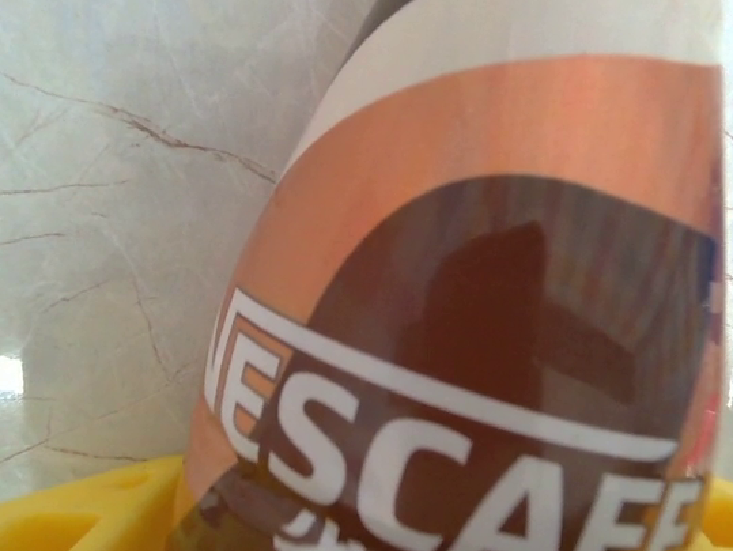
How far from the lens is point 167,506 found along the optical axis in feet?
0.230

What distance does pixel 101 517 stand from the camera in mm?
68

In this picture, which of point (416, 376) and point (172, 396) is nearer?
point (416, 376)

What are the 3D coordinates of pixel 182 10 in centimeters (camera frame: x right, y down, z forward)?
(-2.6, -3.7, 7.4)

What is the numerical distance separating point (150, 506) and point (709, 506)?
2.83 inches

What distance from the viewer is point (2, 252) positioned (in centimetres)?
7.6

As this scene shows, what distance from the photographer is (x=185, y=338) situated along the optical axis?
86 mm

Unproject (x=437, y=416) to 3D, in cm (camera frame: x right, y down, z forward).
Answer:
(0.7, 1.3, 5.0)

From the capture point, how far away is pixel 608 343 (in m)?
0.051

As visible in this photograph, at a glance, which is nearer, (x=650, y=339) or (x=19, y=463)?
(x=650, y=339)

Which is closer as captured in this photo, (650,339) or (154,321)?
(650,339)

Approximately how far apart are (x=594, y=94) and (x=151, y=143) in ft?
0.194

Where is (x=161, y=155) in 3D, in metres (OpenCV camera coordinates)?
(-0.030, -0.017, 0.078)

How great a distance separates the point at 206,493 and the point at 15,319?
0.136 ft

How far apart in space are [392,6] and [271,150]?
0.096 ft

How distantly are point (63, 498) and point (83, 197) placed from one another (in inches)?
1.63

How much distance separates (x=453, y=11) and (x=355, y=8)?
28 millimetres

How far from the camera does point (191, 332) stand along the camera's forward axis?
0.085 meters

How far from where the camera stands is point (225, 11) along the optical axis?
75mm

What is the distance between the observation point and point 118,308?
82 millimetres

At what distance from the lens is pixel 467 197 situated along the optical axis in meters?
0.052
